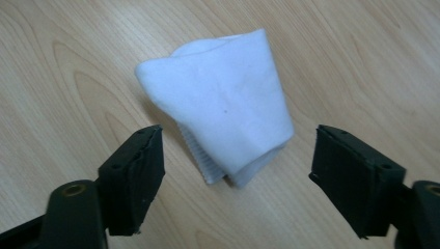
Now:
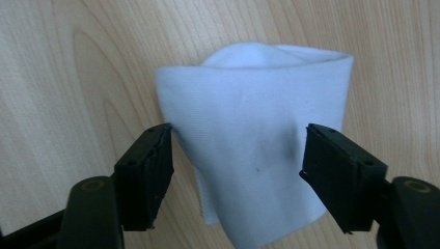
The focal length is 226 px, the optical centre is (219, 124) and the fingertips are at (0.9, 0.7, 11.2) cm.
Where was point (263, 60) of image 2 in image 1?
[205, 48]
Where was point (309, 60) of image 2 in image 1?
[234, 38]
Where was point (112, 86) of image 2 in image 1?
[109, 102]
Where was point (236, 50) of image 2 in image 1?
[185, 47]
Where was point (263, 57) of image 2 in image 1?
[205, 46]
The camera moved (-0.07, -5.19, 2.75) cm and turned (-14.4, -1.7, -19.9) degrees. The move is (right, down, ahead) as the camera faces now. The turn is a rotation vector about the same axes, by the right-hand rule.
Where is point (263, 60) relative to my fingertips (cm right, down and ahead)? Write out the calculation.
Same point in image 1: (205, 48)
Lens distortion: small
Corrected for the turn = (205, 48) rotated by (14.4, 1.7, 19.9) degrees = (251, -21)
Parallax in y = -21 - 60 = -81 px
Pixels from centre = -21 - 124 = -145 px
Depth = (focal length * move down - pixels from centre * move ahead) / parallax = (226 * (-5.19) - (-145) * 2.75) / (-81) = (-1172.94 - (-398.75)) / (-81) = -774.19 / (-81) = 9.6 cm
Right of the camera = (x - centre x) * depth / focal length = (263 - 219) * 9.6 / 226 = 1.9 cm
Down from the camera = (y - centre y) * depth / focal length = (60 - 124) * 9.6 / 226 = -2.7 cm
From the fingertips = (right, down, depth) - fingertips = (1.9, -2.7, 9.6) - (0.9, 0.7, 11.2) = (1.0, -3.4, -1.6) cm
If I closed now, would that point be between the fingertips? no
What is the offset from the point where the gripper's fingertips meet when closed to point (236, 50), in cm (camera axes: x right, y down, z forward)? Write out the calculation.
Same point in image 1: (185, 47)
Lens distortion: small
Corrected for the turn = (185, 47) rotated by (14.4, 1.7, 19.9) degrees = (230, -30)
Parallax in y = -30 - 50 = -80 px
Pixels from centre = -30 - 124 = -154 px
Depth = (focal length * move down - pixels from centre * move ahead) / parallax = (226 * (-5.19) - (-154) * 2.75) / (-80) = (-1172.94 - (-423.5)) / (-80) = -749.44 / (-80) = 9.4 cm
Right of the camera = (x - centre x) * depth / focal length = (236 - 219) * 9.4 / 226 = 0.7 cm
Down from the camera = (y - centre y) * depth / focal length = (50 - 124) * 9.4 / 226 = -3.1 cm
From the fingertips = (right, down, depth) - fingertips = (0.7, -3.1, 9.4) - (0.9, 0.7, 11.2) = (-0.2, -3.8, -1.8) cm
If I closed now, would that point be between the fingertips? no
